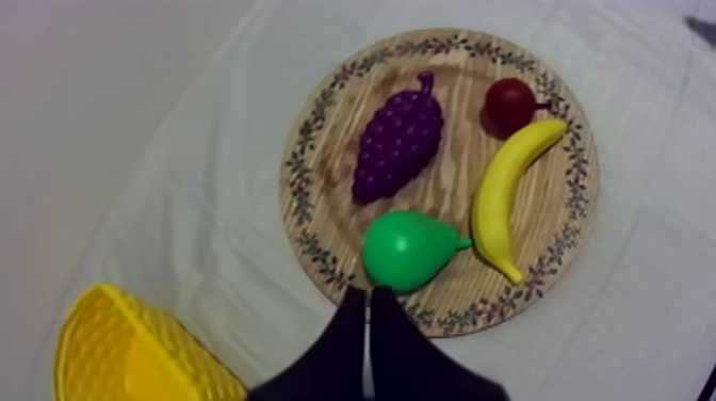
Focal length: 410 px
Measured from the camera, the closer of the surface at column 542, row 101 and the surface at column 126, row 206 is the surface at column 542, row 101.
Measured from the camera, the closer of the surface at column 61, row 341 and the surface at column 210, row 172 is the surface at column 61, row 341.
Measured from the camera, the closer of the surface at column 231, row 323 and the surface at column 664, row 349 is the surface at column 664, row 349.
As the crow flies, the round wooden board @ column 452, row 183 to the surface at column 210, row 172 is 30.1 cm.
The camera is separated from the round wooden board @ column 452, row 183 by 40.2 cm.
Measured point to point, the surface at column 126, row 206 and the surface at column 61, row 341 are 23.1 cm apart.
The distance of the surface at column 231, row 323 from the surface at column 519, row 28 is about 47.7 cm.
